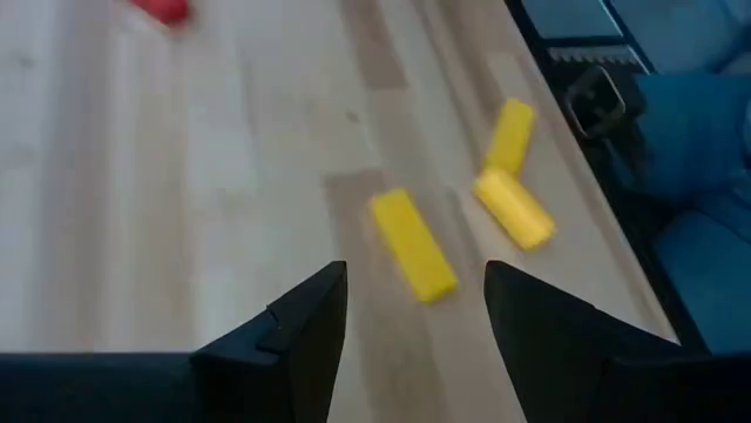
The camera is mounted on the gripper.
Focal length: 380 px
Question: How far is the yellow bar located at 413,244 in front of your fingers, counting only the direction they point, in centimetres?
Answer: Roughly 13.0 cm.

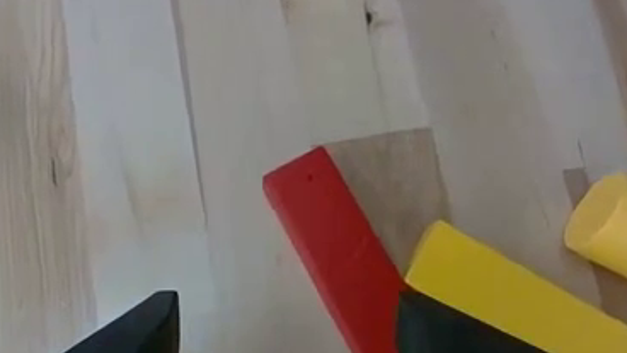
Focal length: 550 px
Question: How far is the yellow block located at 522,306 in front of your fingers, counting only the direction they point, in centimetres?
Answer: Roughly 6.2 cm.

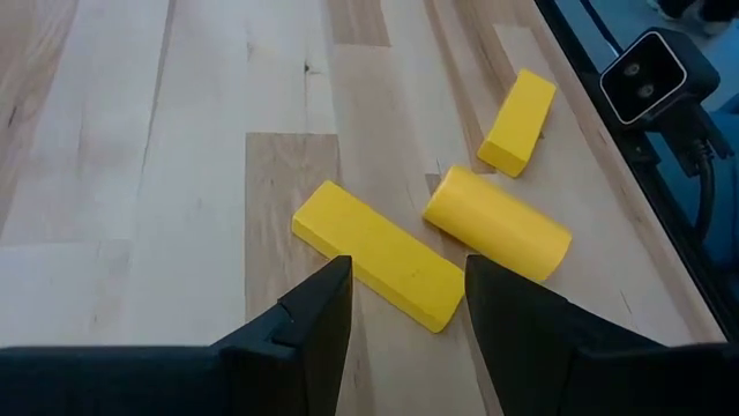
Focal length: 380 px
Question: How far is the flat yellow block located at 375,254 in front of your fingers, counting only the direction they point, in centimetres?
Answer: Roughly 4.0 cm.

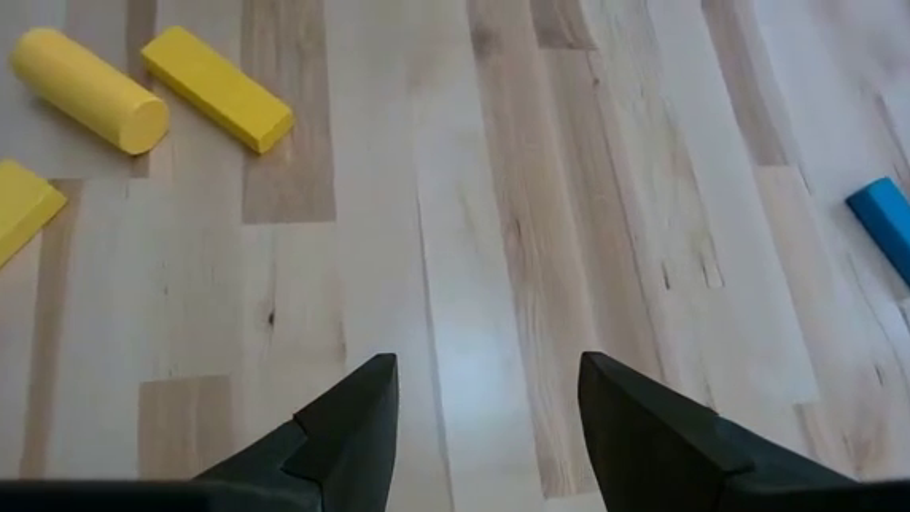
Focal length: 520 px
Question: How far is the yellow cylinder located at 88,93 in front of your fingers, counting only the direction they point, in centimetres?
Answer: Roughly 14.9 cm.

